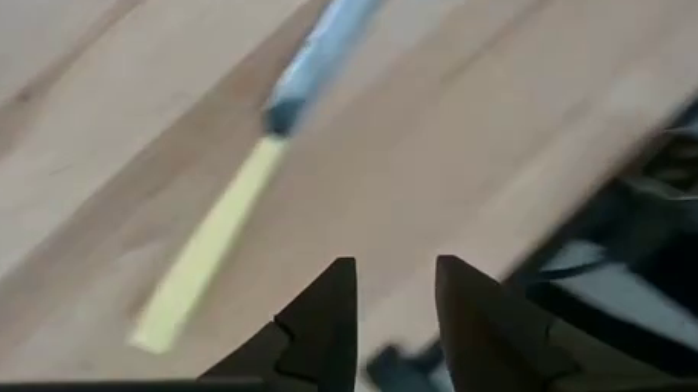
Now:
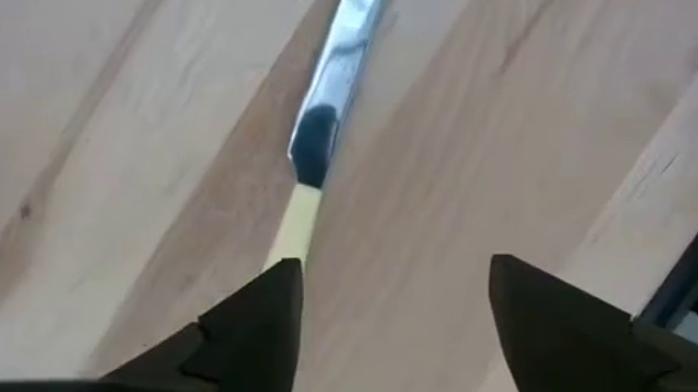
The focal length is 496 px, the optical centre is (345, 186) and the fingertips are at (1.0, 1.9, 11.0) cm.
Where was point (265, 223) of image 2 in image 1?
[232, 158]
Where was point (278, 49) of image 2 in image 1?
[278, 22]
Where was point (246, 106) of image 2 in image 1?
[241, 59]
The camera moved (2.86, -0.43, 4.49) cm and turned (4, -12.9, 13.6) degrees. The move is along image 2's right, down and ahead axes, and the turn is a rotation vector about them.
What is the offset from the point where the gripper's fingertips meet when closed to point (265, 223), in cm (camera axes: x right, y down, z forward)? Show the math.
In image 1: (232, 158)
Lens distortion: small
Corrected for the turn = (232, 158) rotated by (-4, 12.9, -13.6) degrees = (345, 206)
Parallax in x = 345 - 265 = 80 px
Pixels from centre = 345 - 345 = 0 px
Depth = (focal length * move right - pixels from centre * move ahead) / parallax = (496 * 2.86 - 0 * 4.49) / 80 = (1418.56 - 0) / 80 = 1418.56 / 80 = 17.7 cm
Right of the camera = (x - centre x) * depth / focal length = (265 - 345) * 17.7 / 496 = -2.9 cm
Down from the camera = (y - centre y) * depth / focal length = (223 - 186) * 17.7 / 496 = 1.3 cm
Offset = (right, down, depth) - fingertips = (-2.9, 1.3, 17.7) - (1.0, 1.9, 11.0) = (-3.9, -0.6, 6.7) cm
Would the fingertips close on that exact spot? no
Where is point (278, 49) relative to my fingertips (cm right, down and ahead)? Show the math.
In image 1: (278, 22)
Lens distortion: small
Corrected for the turn = (278, 22) rotated by (-4, 12.9, -13.6) degrees = (358, 68)
Parallax in x = 358 - 278 = 80 px
Pixels from centre = 358 - 345 = 13 px
Depth = (focal length * move right - pixels from centre * move ahead) / parallax = (496 * 2.86 - 13 * 4.49) / 80 = (1418.56 - 58.37) / 80 = 1360.19 / 80 = 17.0 cm
Right of the camera = (x - centre x) * depth / focal length = (278 - 345) * 17.0 / 496 = -2.3 cm
Down from the camera = (y - centre y) * depth / focal length = (49 - 186) * 17.0 / 496 = -4.7 cm
Offset = (right, down, depth) - fingertips = (-2.3, -4.7, 17.0) - (1.0, 1.9, 11.0) = (-3.3, -6.6, 6.0) cm
Would the fingertips close on that exact spot? no
